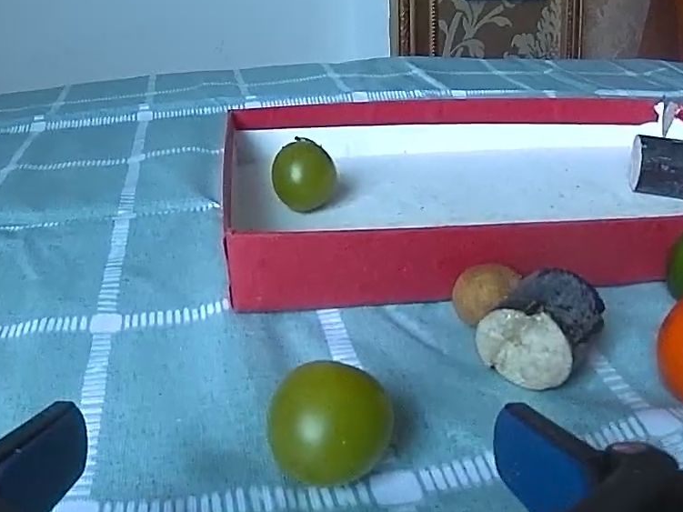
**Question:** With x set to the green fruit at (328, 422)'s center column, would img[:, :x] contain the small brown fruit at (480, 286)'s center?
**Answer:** no

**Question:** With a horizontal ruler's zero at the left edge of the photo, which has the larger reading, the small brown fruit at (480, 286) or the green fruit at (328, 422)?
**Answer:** the small brown fruit

